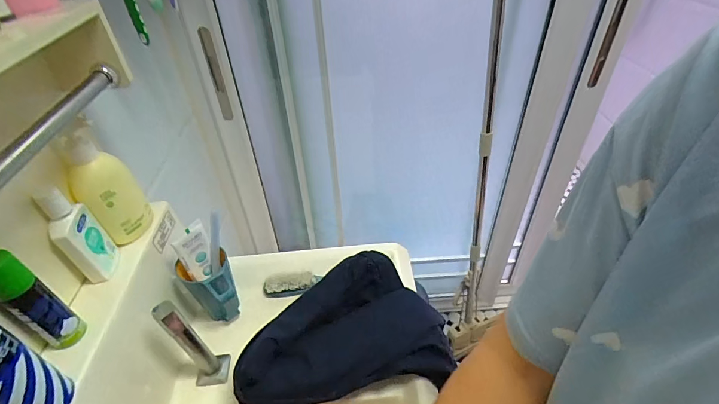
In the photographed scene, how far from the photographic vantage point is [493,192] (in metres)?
1.12

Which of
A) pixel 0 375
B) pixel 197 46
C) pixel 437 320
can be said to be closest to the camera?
pixel 0 375

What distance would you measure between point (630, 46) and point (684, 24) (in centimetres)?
18.1

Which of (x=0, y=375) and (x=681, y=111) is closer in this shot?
(x=681, y=111)

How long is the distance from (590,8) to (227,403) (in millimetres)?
1073

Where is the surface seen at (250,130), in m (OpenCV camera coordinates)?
(-0.281, -0.185, 0.979)

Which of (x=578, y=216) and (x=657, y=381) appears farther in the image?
(x=578, y=216)

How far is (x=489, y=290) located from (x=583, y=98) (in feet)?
2.58

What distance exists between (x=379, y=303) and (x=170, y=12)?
641 mm

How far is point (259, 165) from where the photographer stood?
1065 mm

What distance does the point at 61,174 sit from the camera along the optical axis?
17.80 inches

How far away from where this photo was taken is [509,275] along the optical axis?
4.879ft

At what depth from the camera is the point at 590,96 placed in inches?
41.85

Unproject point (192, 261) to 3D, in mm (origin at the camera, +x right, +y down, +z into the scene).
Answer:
(-248, 88, 560)

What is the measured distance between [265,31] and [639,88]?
1017 millimetres

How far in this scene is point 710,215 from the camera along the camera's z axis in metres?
0.17

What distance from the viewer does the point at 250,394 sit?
454mm

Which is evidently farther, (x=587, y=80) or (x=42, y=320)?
(x=587, y=80)

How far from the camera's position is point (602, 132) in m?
1.07

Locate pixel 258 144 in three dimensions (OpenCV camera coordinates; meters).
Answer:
(-0.274, -0.156, 1.019)

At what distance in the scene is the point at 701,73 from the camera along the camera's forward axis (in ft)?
0.58

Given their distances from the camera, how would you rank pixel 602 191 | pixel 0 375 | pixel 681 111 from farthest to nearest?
pixel 0 375 > pixel 602 191 > pixel 681 111

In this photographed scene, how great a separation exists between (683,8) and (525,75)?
453 millimetres
